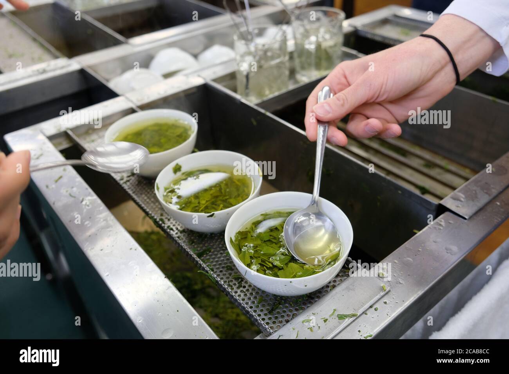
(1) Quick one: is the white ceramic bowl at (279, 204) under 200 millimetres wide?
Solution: yes
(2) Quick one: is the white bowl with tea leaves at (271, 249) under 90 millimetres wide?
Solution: no
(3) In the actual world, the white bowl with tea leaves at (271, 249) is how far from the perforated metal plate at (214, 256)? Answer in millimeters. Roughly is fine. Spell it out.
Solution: seventy-five millimetres
